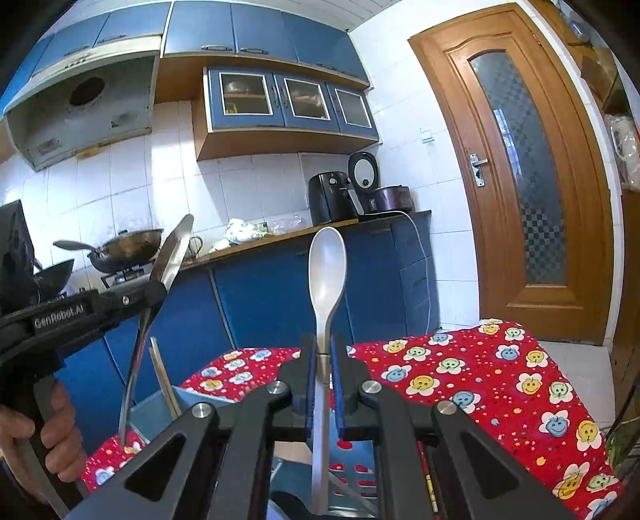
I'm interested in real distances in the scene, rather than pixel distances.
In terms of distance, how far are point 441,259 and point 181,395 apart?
4.885ft

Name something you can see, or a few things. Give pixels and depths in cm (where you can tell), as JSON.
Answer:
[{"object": "white spoon", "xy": [326, 268], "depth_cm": 14.5}, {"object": "stove", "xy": [124, 277]}, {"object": "red smiley-flower cloth", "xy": [480, 372], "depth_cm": 23.6}, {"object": "air fryer", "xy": [330, 196], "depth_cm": 116.0}, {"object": "blue organizer tray", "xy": [352, 472], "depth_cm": 12.3}]

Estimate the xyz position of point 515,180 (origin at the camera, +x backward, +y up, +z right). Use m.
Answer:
(-0.863, 0.486, 0.965)

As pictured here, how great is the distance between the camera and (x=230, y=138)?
935 mm

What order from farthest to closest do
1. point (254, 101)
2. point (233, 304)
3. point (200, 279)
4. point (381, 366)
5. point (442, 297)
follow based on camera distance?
point (442, 297) > point (254, 101) > point (233, 304) > point (200, 279) > point (381, 366)

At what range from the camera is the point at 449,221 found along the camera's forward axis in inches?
49.47

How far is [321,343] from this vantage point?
121 mm

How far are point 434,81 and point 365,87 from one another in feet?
1.67

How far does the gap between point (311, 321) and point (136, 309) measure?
75.1cm

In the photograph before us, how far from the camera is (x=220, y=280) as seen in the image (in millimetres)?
676

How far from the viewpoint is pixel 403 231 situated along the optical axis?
119.9 cm

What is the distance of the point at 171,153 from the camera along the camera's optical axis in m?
0.96

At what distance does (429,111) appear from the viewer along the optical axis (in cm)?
108.9

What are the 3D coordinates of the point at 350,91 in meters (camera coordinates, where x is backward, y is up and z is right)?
(-1.261, 1.220, 0.194)

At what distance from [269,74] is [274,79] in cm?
4.3

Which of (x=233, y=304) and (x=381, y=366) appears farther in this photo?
(x=233, y=304)

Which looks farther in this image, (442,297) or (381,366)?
(442,297)

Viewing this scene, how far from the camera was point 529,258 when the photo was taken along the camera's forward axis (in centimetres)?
91.6
